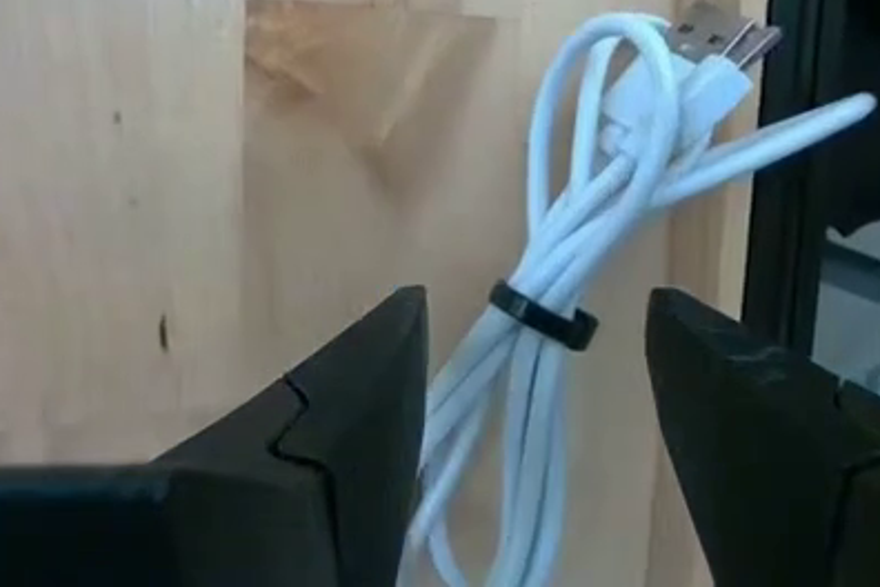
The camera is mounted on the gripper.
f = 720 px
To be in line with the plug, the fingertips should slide 2.2 cm to the right.
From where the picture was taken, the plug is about 9.8 cm away.
